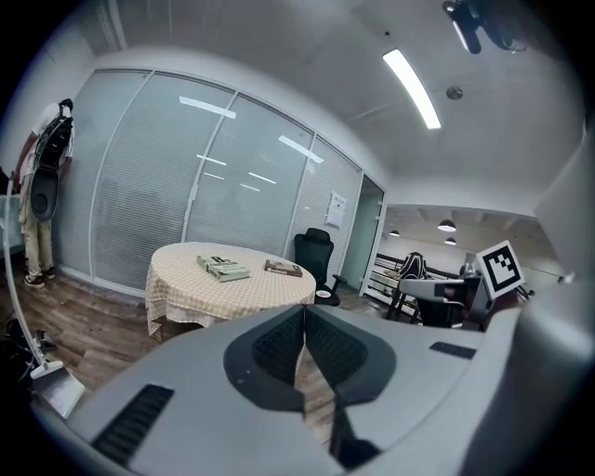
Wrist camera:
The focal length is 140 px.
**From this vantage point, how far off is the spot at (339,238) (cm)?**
Approx. 215.2cm

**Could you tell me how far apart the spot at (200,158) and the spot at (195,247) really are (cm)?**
Approx. 87.3cm

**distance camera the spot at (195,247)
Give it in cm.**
Approx. 86.2cm

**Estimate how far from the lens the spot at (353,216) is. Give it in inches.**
Approx. 88.2in

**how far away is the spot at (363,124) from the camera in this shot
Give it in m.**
Approx. 1.886m

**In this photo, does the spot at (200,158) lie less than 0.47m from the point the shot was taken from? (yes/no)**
No

